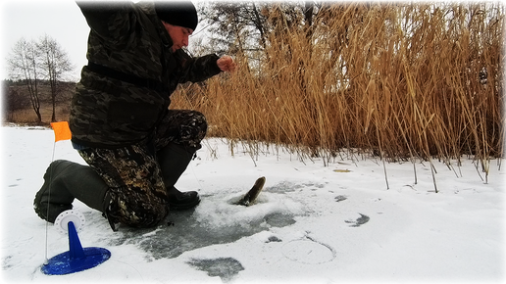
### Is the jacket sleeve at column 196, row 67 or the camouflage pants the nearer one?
camouflage pants

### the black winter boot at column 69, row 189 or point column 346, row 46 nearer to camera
black winter boot at column 69, row 189

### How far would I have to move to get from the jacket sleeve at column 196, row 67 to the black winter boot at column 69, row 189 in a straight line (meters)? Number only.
0.96

